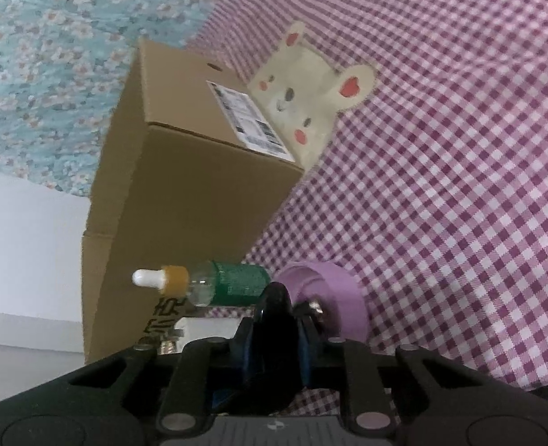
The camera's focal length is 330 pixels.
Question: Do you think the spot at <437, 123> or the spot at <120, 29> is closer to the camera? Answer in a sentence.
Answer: The spot at <437, 123> is in front.

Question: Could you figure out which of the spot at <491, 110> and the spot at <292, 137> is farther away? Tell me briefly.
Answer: The spot at <292, 137>.

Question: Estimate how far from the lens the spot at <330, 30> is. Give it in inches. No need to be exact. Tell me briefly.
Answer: About 9 inches from the camera.

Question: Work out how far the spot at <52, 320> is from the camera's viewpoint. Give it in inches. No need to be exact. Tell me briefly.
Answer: 31 inches.

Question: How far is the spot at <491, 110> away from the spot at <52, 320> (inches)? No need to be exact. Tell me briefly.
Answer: Approximately 41 inches.

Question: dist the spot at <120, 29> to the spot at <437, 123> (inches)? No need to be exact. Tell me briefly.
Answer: Best guess: 37 inches.

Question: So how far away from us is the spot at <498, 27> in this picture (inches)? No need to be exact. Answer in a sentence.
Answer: I'd say 5 inches.

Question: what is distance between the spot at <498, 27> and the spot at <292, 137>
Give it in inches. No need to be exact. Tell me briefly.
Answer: Approximately 7 inches.

